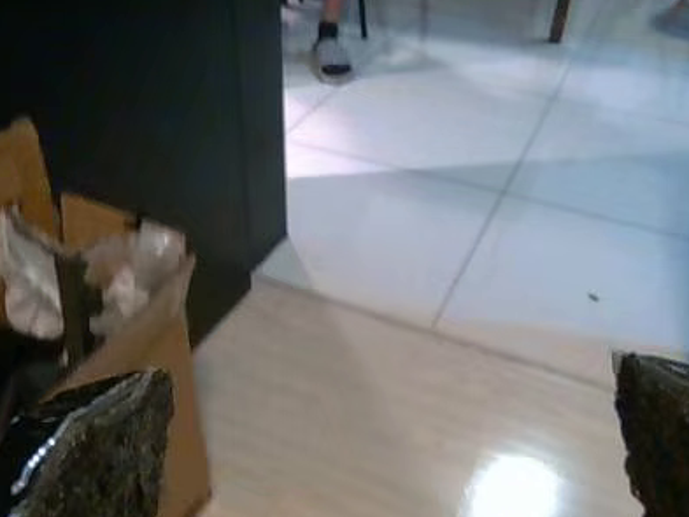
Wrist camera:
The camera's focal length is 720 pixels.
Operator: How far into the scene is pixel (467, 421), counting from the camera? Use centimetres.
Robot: 104.8 centimetres
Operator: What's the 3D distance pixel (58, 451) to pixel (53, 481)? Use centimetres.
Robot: 0.4 centimetres
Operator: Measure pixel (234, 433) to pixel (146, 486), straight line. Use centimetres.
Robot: 95.4 centimetres
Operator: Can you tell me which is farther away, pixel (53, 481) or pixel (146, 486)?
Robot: Pixel (146, 486)
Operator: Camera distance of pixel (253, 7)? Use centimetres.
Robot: 104.7 centimetres
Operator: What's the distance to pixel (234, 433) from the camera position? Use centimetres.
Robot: 101.2 centimetres
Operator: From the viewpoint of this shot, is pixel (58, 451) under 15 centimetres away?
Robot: Yes
